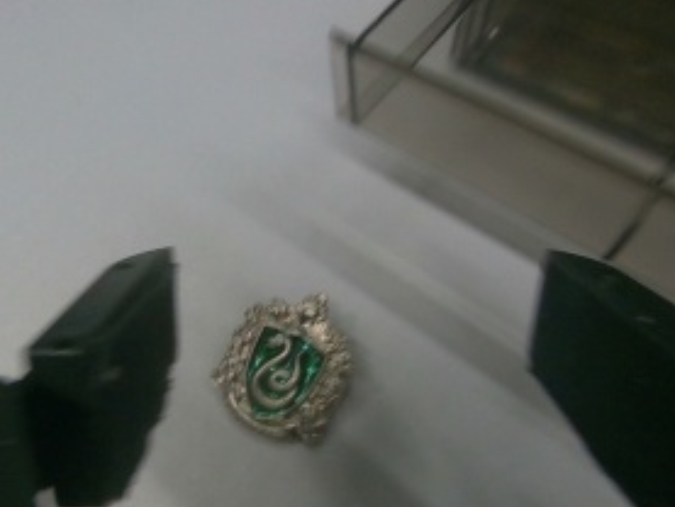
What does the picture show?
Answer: A small metal badge with a silver snake on a green shield lies on a pale surface between two dark gripper fingers, near a clear-sided box.
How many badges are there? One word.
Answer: One
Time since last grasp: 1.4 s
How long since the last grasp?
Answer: 1.4 seconds
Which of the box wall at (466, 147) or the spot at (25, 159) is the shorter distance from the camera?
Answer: the box wall at (466, 147)
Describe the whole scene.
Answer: A small ornate metal badge with a green shield lies on a plain, pale surface. Dark gripper fingers show at the left and right edges. A see-through box with dark edges sits at the upper right.
